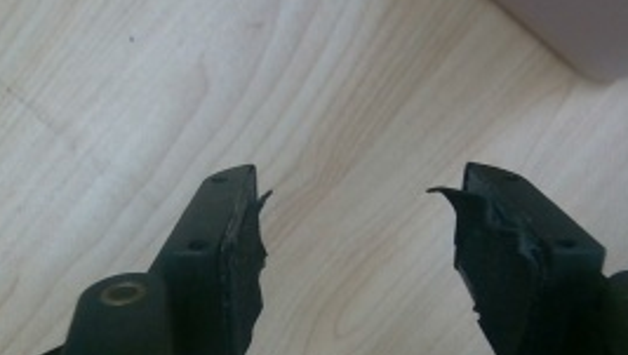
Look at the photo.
> What is the depth value of the spot at 568,327? Round it. Don't use digits.
three inches
> What is the depth value of the spot at 417,191? Round it. Don't use digits.
nine inches
> What is the depth value of the spot at 1,158? Round it. Don't use digits.
nine inches
> What is the depth value of the spot at 330,231? Round it. Don't use digits.
nine inches
> What is the depth value of the spot at 375,304? Round it. Don't use digits.
nine inches
> What is the depth value of the spot at 433,245? Round it. Don't use digits.
nine inches
